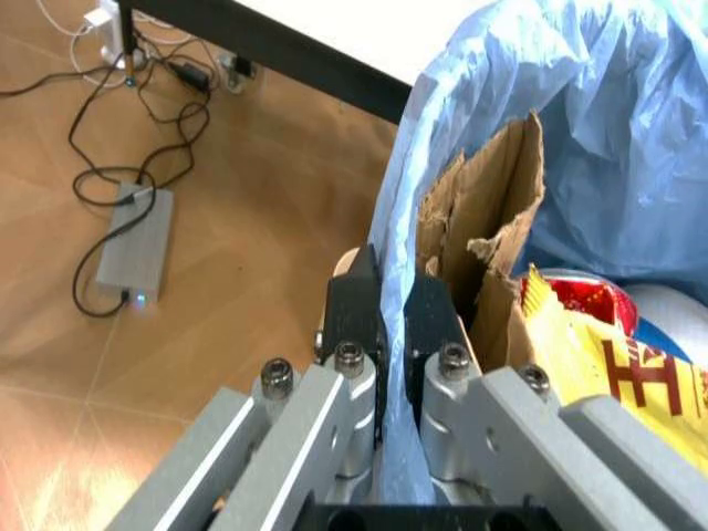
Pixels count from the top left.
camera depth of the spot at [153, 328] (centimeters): 90.6
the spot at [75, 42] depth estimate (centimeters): 118.8
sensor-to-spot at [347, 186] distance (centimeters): 136.6
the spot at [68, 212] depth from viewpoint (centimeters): 95.0
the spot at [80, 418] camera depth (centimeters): 77.6
